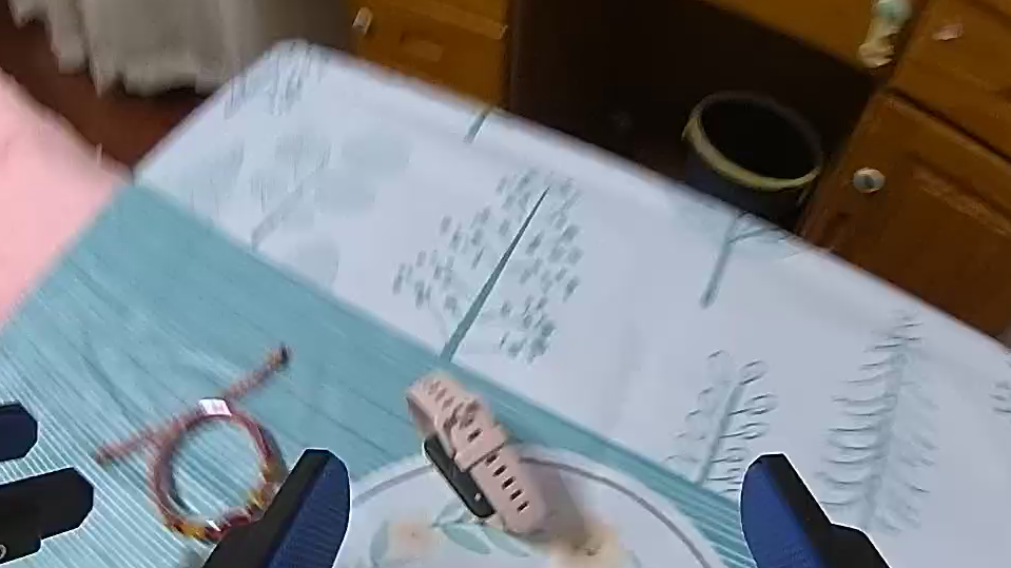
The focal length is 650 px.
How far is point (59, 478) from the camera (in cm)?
14.4
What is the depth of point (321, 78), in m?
0.411
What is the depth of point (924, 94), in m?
0.615
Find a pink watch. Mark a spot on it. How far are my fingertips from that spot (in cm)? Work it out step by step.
Where the fingertips would meet: pixel (550, 481), depth ≈ 12.9 cm
Pink watch: pixel (472, 451), depth ≈ 22.7 cm
Ahead = object depth - fingertip depth = 22.7 - 12.9 = 9.8 cm
Right of the fingertips ≈ -2.7 cm
Down from the fingertips ≈ 1.6 cm
Total distance = √(ahead² + right² + down²) = √(9.8² + (-2.7)² + 1.6²) = 10.3 cm
